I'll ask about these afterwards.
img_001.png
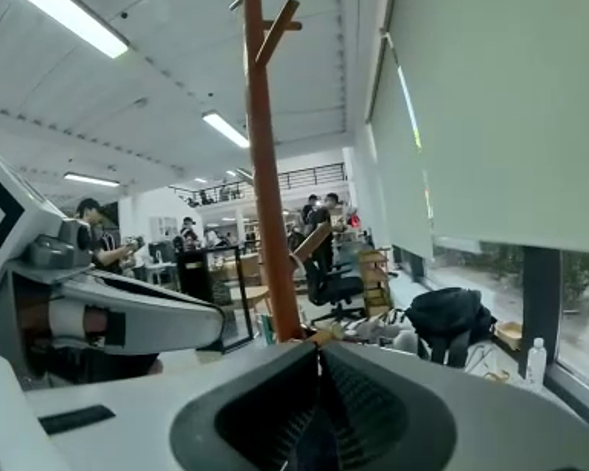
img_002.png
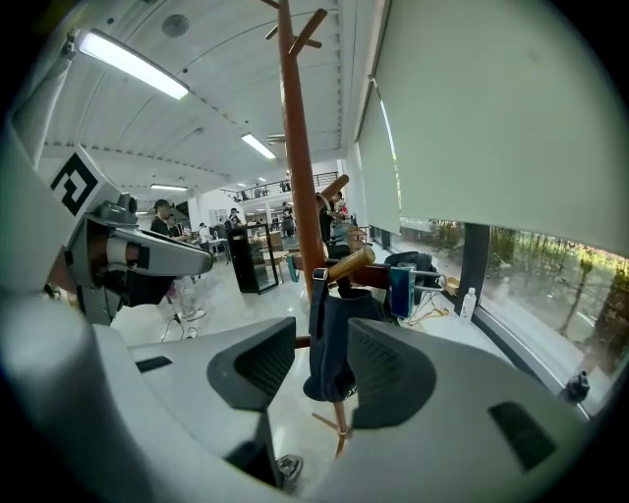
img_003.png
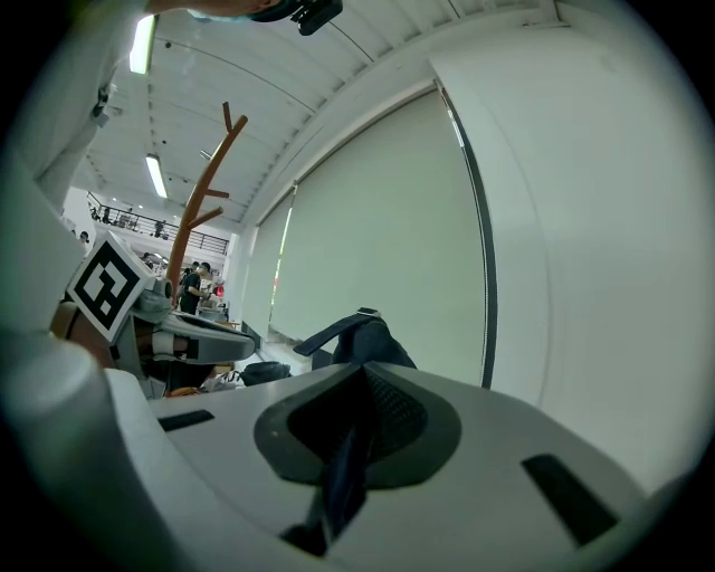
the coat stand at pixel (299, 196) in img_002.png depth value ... 18.8cm.
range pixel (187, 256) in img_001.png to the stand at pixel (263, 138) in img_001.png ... 239.1cm.
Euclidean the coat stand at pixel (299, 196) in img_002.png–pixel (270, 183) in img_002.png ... 511.4cm.
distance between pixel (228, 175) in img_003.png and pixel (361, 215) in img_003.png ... 282.1cm.
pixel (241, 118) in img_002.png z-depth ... 194.1cm.
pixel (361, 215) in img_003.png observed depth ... 91.2cm.
